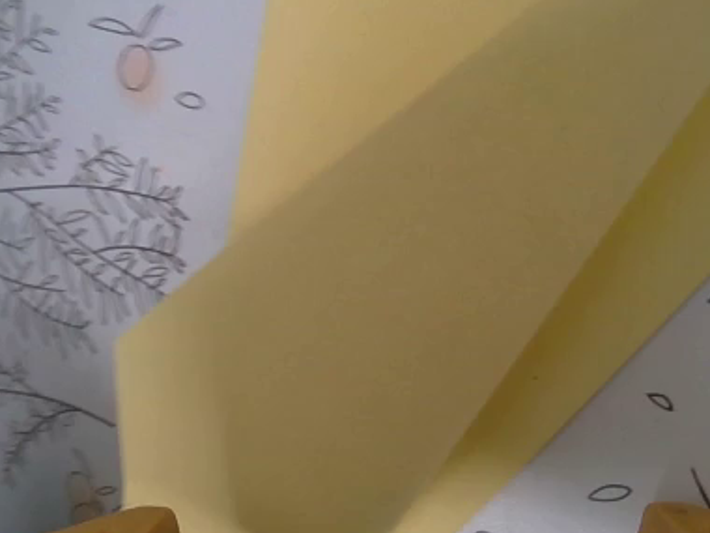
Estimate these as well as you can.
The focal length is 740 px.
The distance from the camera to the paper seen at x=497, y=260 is 91mm.
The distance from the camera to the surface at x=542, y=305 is 90mm.
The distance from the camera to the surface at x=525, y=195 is 88mm.
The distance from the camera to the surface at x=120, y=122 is 138mm.
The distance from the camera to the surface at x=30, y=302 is 160mm.
